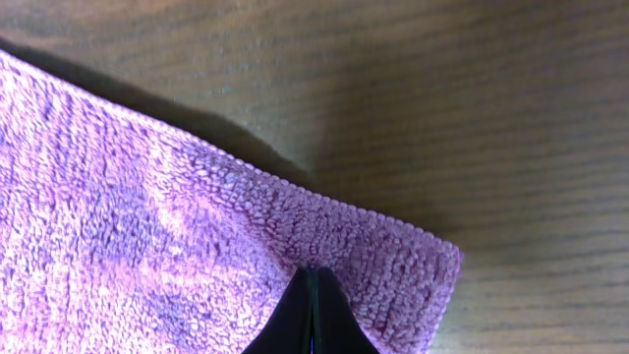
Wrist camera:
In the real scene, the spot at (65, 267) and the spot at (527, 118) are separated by 0.16 meters, point to point.
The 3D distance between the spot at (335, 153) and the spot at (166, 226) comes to 0.06 meters.
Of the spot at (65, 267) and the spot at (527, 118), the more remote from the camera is the spot at (65, 267).
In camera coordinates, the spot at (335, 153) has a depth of 0.10 meters.
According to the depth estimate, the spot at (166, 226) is 0.10 meters from the camera.
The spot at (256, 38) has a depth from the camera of 0.10 meters.
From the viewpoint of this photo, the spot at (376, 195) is 0.10 meters away.
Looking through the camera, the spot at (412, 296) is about 0.10 meters away.
